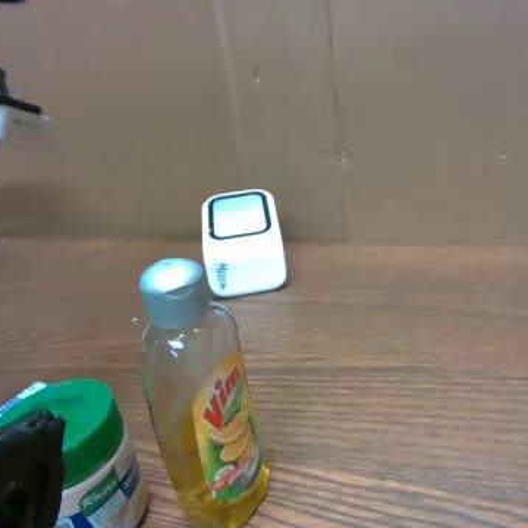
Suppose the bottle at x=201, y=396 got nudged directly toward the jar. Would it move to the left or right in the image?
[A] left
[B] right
A
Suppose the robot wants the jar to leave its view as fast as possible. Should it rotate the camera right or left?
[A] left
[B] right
B
